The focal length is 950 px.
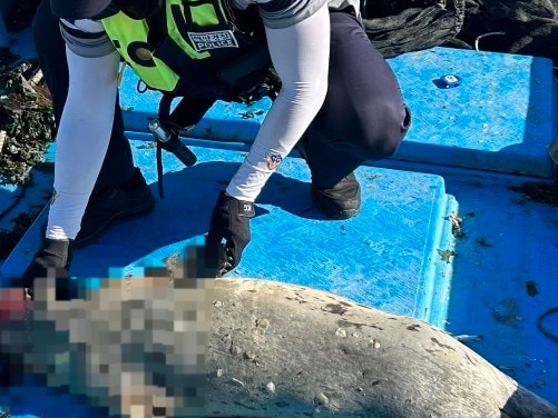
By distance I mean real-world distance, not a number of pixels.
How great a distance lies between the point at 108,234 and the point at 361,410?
1214mm

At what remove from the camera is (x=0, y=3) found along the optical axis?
5.01 meters

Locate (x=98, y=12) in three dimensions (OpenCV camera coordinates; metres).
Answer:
(-0.51, -0.55, 2.60)

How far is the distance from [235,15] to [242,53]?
183 millimetres

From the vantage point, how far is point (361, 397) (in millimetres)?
2921

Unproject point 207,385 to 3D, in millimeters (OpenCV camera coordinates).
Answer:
(-224, 550, 2968)

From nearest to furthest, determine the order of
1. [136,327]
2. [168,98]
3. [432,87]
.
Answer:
1. [136,327]
2. [168,98]
3. [432,87]

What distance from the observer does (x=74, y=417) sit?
3031 millimetres

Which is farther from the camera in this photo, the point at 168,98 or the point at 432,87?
the point at 432,87

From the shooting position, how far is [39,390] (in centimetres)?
308

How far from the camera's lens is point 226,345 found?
117 inches

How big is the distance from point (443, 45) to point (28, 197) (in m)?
2.18

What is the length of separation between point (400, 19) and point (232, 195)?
1.63 m

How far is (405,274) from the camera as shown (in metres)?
3.43

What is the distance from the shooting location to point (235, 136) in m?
4.09

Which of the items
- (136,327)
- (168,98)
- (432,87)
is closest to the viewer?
(136,327)

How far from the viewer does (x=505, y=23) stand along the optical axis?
15.5 feet

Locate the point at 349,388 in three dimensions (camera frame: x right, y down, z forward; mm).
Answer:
(209, 543, 2924)

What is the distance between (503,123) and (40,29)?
6.54 feet

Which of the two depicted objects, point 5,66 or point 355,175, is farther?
point 5,66

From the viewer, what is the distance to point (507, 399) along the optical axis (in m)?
2.98

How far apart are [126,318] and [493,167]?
1.82m

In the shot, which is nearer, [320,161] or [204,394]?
[204,394]
